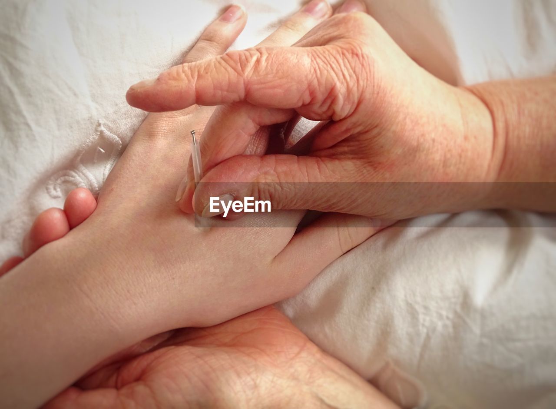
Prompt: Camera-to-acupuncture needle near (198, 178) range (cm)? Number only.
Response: 27.6

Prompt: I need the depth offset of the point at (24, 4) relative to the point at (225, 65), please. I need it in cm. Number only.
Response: 4.8

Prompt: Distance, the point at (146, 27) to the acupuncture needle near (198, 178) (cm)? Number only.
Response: 10.0

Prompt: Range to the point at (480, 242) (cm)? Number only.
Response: 28.8

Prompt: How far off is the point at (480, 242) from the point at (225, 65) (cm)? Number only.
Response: 14.1

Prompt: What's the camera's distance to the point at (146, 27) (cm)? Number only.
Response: 32.5

